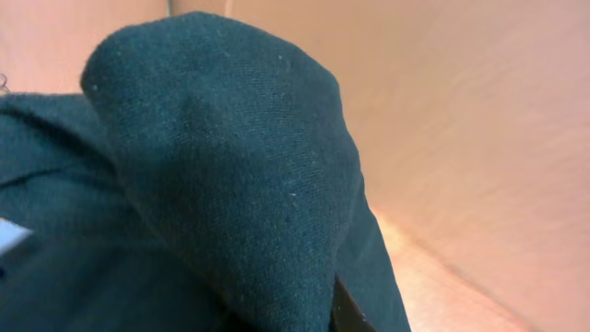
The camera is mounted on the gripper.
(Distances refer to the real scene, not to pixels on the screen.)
Prompt: Quick check: how far is the point at <521, 272> from the point at <521, 38>?
Response: 323 millimeters

Prompt: Tell me how far into the scene the point at <100, 17> sits, measured from the camera.
Response: 374 millimeters

Prompt: Checking: how far is the point at <335, 45> from my camera right now?
Response: 333 millimeters

Prompt: Need to know the nearer one: the point at <441, 302> or the point at <521, 38>.
Response: the point at <521, 38>

